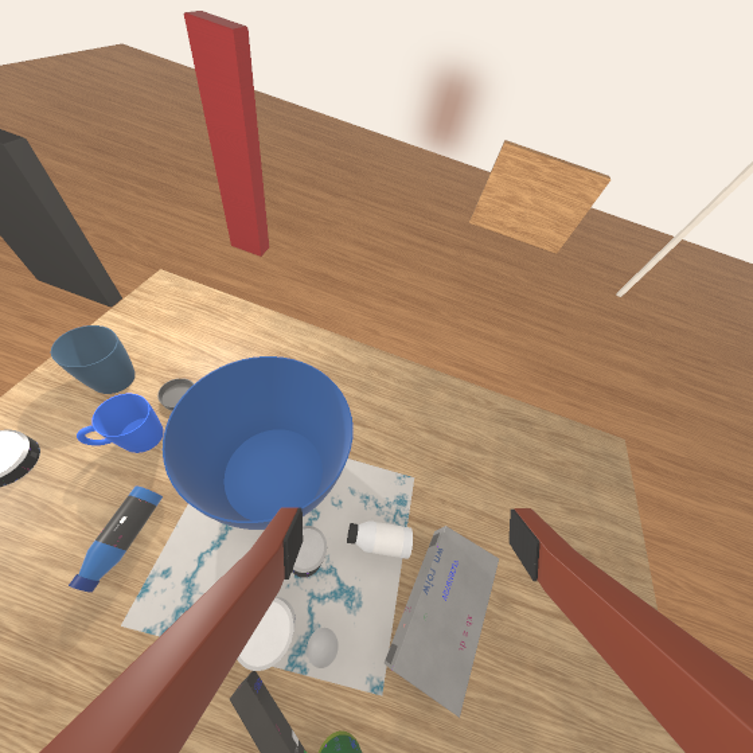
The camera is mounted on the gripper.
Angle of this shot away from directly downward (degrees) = 36
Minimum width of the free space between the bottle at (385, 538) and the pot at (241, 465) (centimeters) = 7
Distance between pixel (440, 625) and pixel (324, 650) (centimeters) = 16
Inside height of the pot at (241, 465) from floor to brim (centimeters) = 19
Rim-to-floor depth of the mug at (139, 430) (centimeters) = 8
